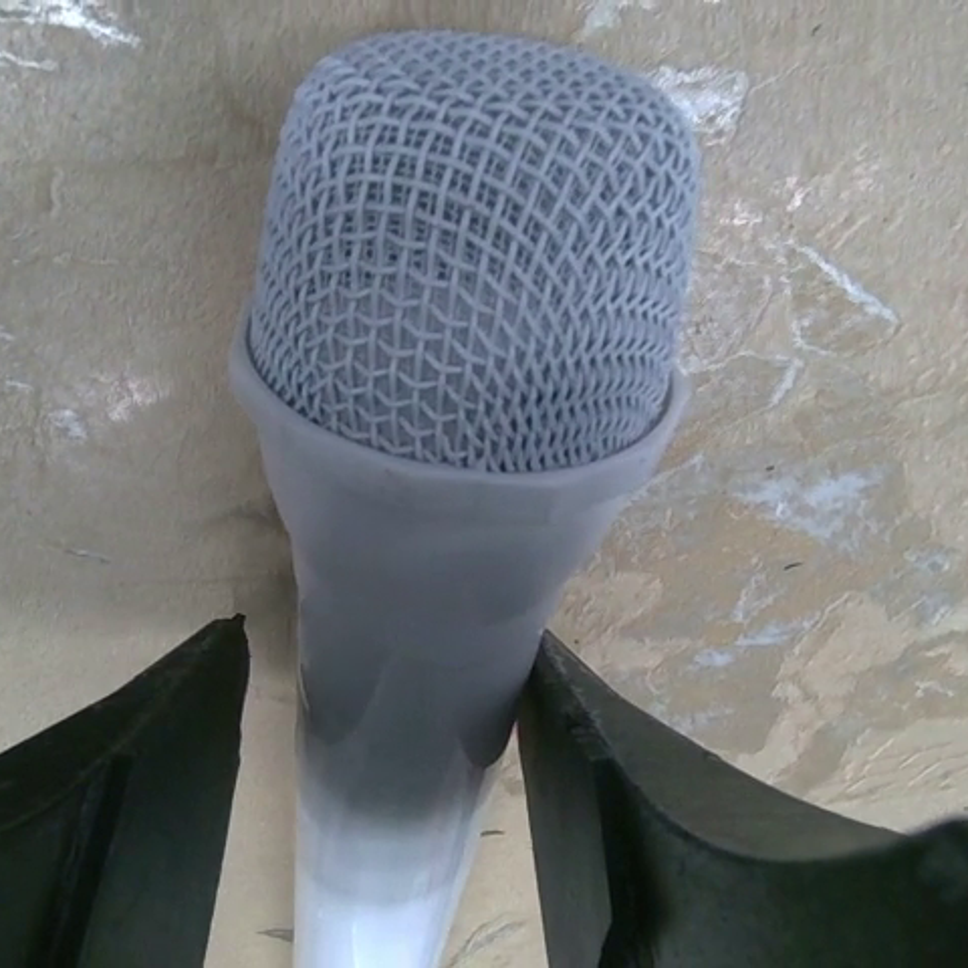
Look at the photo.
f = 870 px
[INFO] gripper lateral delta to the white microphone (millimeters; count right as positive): +12
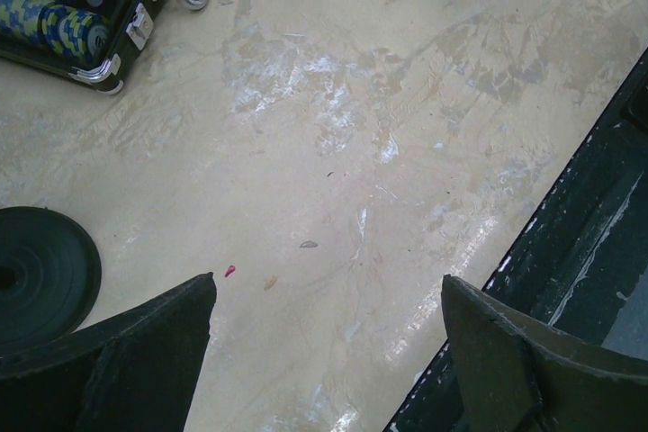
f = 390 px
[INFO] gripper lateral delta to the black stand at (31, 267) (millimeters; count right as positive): -223
